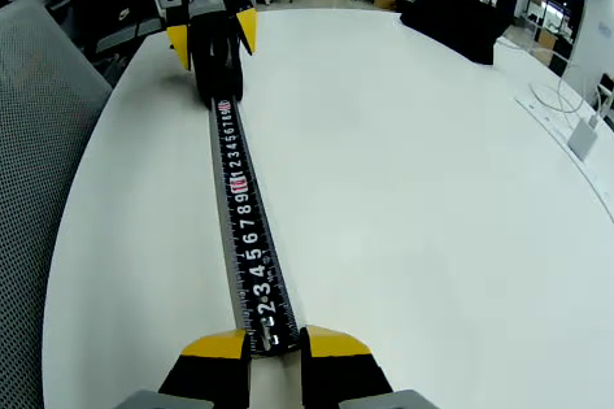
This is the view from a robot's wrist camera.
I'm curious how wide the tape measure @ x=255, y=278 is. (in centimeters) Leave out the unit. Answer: 2.5
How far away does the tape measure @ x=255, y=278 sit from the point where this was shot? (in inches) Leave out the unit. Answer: 5.3
